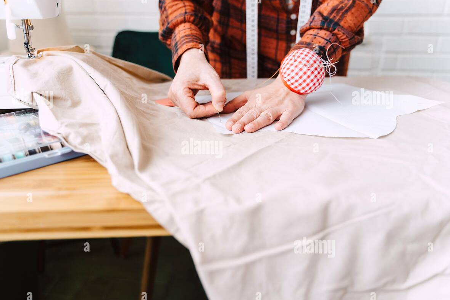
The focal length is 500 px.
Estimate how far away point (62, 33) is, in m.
1.539
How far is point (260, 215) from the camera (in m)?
0.658
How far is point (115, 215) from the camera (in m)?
0.670
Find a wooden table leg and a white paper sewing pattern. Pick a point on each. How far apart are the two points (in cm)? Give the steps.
Wooden table leg: pixel (149, 274), depth ≈ 111.7 cm
White paper sewing pattern: pixel (342, 115), depth ≈ 90.1 cm
Difference in the image plane ≈ 49.5 cm
Depth difference = 111.7 - 90.1 = 21.6 cm
Distance = sqrt(difference in the image plane^2 + depth difference^2) = sqrt(49.5^2 + 21.6^2) = 54.0 cm
